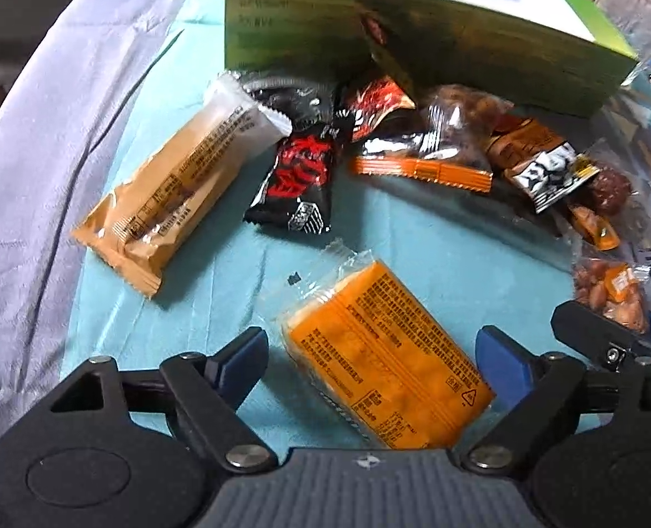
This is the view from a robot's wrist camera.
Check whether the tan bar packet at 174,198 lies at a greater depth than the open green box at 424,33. no
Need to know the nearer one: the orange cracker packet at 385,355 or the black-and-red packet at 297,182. the orange cracker packet
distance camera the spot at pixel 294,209 around 0.182 metres
